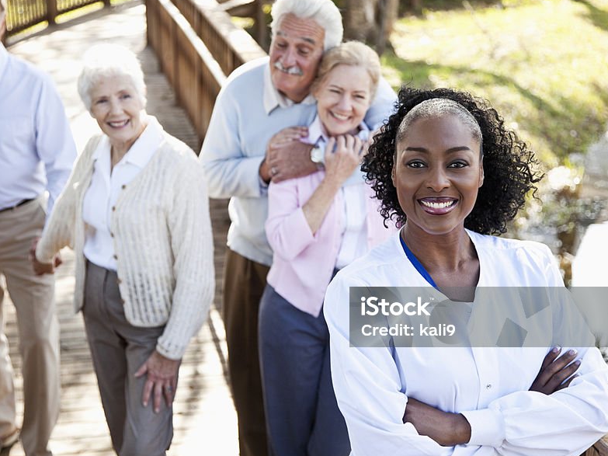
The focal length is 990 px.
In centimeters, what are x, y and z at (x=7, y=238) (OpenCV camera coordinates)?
(-111, 4, 368)

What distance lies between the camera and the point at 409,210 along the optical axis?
204cm

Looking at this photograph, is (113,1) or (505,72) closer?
(505,72)

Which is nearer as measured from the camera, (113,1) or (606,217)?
(606,217)

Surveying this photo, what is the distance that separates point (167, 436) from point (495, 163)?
1.41 metres

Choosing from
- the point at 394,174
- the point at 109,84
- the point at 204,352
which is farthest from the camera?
the point at 204,352

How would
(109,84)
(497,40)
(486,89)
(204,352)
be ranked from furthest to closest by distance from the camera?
(497,40)
(486,89)
(204,352)
(109,84)

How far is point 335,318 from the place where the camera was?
6.51 feet

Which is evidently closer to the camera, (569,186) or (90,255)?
(90,255)

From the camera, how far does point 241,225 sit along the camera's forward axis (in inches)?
128

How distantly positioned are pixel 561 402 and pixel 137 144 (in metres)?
1.54

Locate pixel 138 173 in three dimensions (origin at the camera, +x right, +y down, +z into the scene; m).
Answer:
(-0.49, -0.16, 2.93)

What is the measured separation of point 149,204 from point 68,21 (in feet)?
35.5

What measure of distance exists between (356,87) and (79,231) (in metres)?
0.97

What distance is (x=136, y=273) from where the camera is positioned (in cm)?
292

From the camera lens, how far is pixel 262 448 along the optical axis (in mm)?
3477

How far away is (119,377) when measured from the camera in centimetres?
311

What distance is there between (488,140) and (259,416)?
1661 mm

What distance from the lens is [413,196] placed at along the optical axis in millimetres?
2022

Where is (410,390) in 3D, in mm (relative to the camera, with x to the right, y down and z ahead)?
(208, 318, 1948)

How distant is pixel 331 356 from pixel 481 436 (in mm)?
333

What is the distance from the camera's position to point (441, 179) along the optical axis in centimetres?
198

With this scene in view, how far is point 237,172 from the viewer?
10.1 ft
